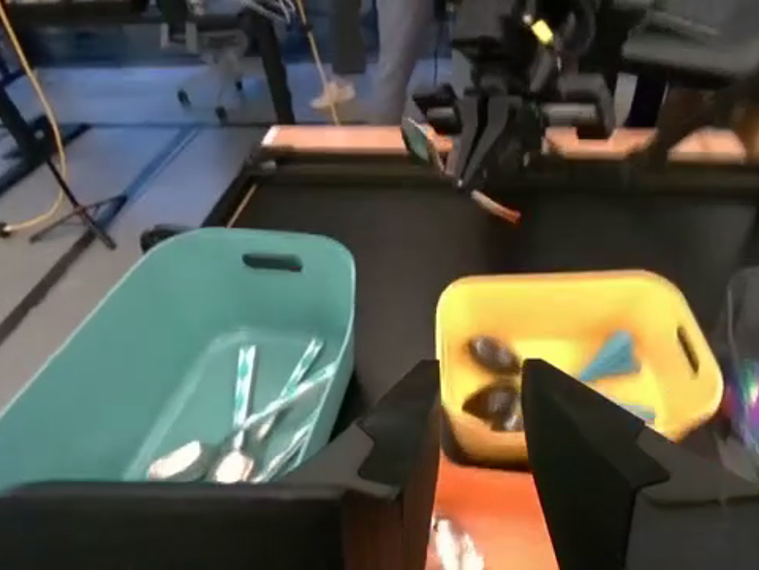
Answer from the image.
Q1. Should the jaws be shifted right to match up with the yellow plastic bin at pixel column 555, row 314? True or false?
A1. true

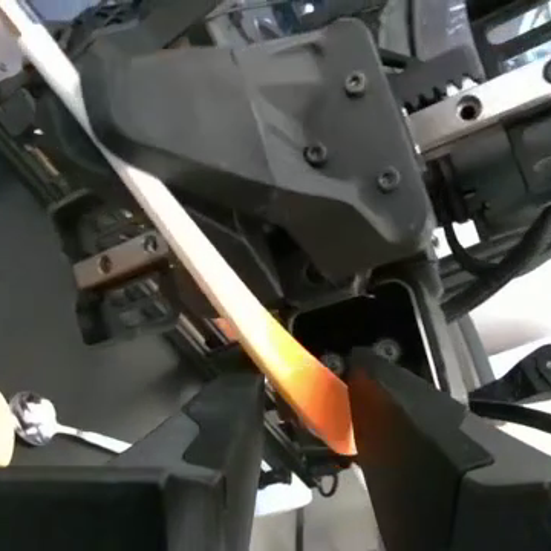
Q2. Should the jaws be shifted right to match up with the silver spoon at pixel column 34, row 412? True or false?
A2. false

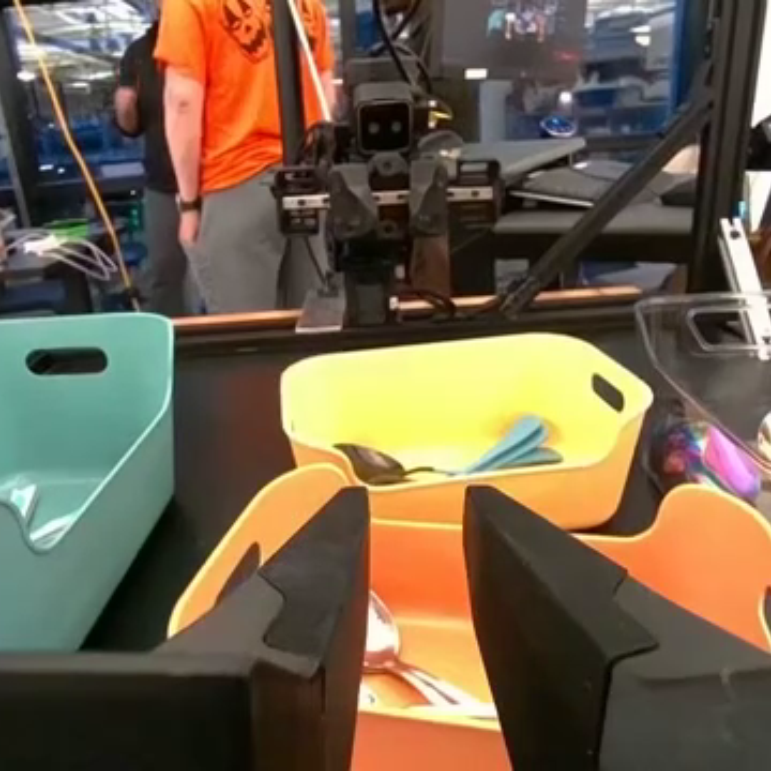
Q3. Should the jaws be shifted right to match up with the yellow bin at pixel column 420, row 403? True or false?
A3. true

